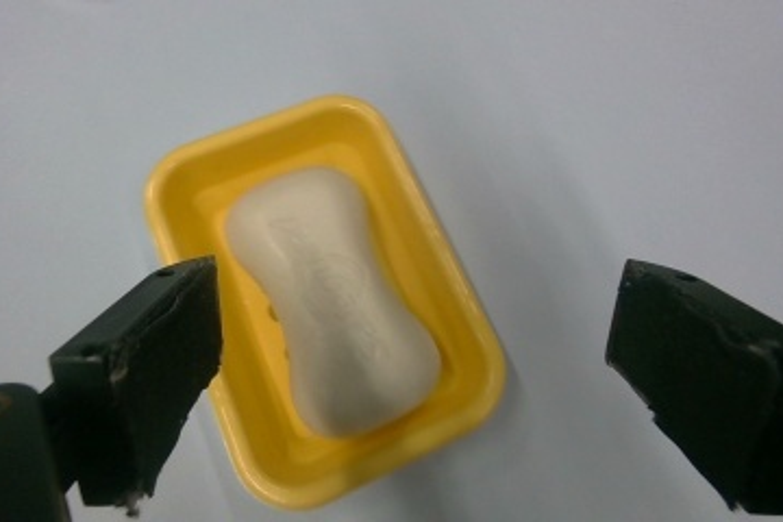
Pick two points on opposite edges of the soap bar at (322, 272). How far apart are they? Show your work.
Real size ≈ 8.7 cm
Edge pixels: (283, 177), (384, 422)
Apparent size = √((384 − 283)² + (422 − 177)²) = 265 px
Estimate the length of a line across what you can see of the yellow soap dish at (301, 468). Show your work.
Real size ≈ 12.8 cm
Edge pixels: (256, 120), (392, 471)
Apparent size = √((392 − 256)² + (471 − 120)²) = 376 px
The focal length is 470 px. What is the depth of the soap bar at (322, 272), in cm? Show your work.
Distance = focal length × real size / apparent size = 470 × 8.7 / 265 = 15.4 cm
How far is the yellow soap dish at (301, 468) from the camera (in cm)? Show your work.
Distance = focal length × real size / apparent size = 470 × 12.8 / 376 = 16.0 cm
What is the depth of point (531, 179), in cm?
21.1
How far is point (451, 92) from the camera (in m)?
0.22
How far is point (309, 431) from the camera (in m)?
0.16
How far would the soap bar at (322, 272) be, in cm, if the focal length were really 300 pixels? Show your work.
Distance = focal length × real size / apparent size = 300 × 8.7 / 265 = 9.8 cm
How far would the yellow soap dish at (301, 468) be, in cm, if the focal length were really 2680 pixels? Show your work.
Distance = focal length × real size / apparent size = 2680 × 12.8 / 376 = 91.2 cm
